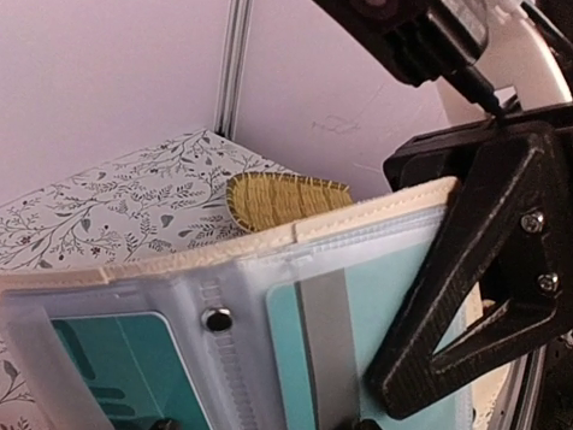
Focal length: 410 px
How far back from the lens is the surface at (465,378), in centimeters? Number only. 9.6
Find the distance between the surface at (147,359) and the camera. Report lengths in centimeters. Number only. 8.3
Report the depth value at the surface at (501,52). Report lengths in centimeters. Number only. 11.5
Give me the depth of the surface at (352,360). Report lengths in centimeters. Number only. 9.0
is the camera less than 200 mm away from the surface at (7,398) nope
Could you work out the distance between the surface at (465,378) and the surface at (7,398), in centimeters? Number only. 39.8
